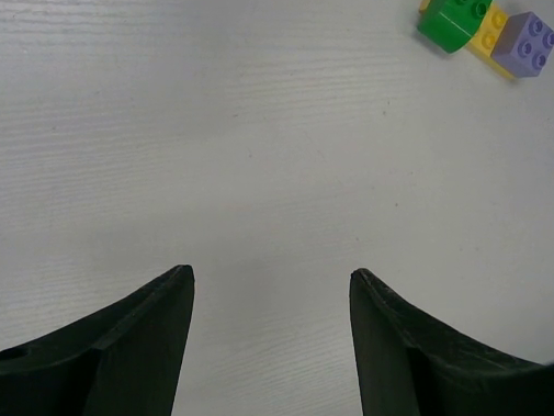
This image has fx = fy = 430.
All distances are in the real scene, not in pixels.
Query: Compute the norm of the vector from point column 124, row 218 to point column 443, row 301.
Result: 25.9cm
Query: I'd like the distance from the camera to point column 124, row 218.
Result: 25.9cm
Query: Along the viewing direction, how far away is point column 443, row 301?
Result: 35.2cm
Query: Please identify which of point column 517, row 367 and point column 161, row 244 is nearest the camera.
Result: point column 517, row 367
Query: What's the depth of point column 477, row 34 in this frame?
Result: 30.0cm
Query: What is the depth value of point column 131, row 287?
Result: 26.8cm
